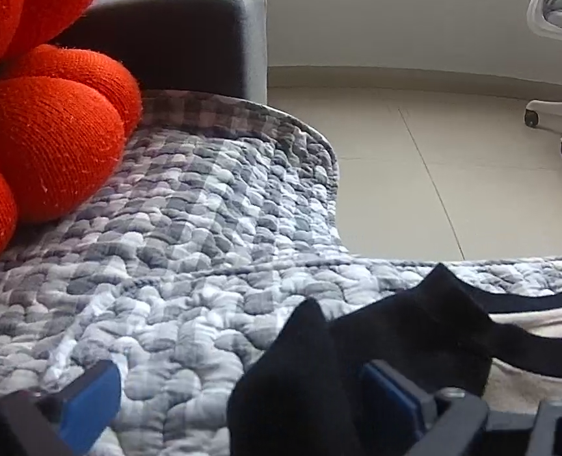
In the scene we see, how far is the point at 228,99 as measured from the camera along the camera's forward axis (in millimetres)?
492

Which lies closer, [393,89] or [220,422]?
[220,422]

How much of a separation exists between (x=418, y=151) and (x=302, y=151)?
39.59 inches

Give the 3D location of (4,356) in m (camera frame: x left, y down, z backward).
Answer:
(0.124, 0.058, -0.189)

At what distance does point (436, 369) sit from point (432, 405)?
0.238 feet

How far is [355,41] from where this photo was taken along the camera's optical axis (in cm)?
188.9

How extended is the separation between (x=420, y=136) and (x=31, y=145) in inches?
55.34

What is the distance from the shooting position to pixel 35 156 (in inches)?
11.01

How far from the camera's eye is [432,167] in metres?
1.330

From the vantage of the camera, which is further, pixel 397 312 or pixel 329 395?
pixel 397 312

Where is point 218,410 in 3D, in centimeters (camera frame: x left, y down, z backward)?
(2.2, 6.4, -16.2)

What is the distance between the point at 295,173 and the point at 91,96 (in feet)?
0.752

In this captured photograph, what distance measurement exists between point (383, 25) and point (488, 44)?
18.43 inches

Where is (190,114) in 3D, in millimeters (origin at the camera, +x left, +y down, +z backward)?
(93, -120, -496)

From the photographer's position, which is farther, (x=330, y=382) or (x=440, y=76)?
(x=440, y=76)

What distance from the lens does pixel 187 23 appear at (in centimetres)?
46.1

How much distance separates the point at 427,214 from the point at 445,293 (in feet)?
3.185

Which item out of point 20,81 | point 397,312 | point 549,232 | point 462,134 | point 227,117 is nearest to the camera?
point 397,312

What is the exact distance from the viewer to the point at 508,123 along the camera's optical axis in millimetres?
1658

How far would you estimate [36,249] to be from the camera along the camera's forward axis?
30.3 cm

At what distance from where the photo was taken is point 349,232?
1067 mm

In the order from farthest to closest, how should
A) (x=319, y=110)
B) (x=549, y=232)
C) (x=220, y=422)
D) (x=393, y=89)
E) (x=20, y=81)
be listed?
1. (x=393, y=89)
2. (x=319, y=110)
3. (x=549, y=232)
4. (x=20, y=81)
5. (x=220, y=422)

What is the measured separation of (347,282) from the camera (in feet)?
0.767
